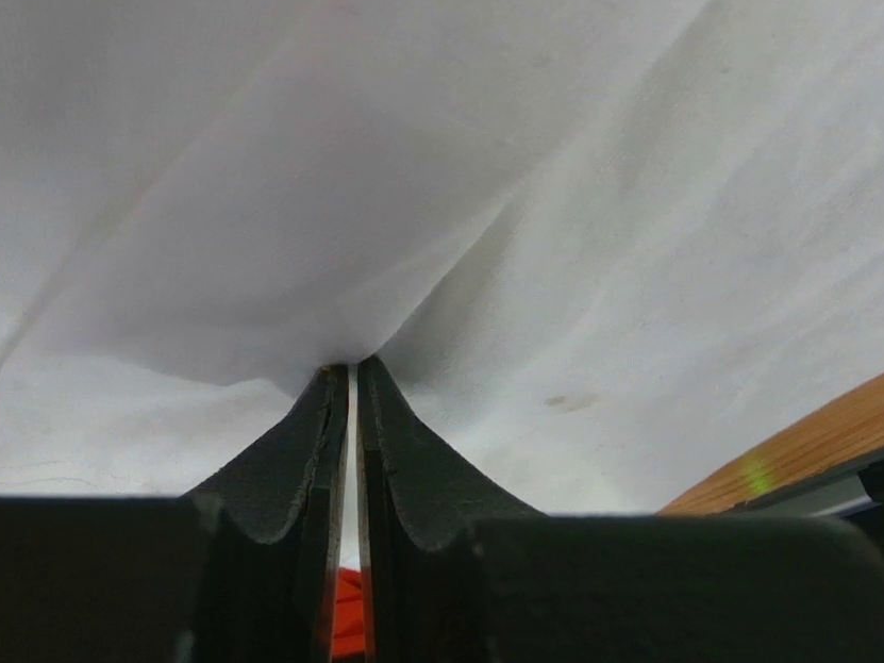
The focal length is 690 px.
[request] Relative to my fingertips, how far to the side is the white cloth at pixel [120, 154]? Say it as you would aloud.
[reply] thirty-four millimetres left
